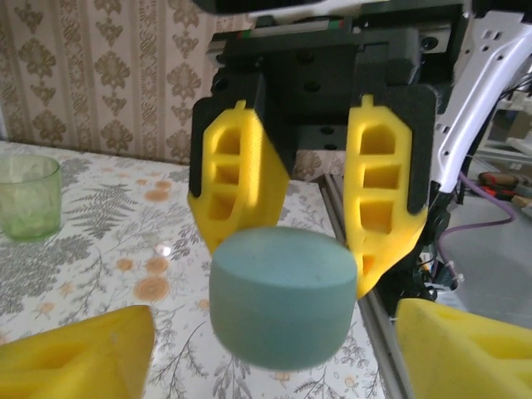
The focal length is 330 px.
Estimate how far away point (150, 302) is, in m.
0.36
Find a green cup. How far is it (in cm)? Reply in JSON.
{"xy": [19, 211], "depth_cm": 38.1}
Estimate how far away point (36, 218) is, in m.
0.40
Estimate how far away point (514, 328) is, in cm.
7.0
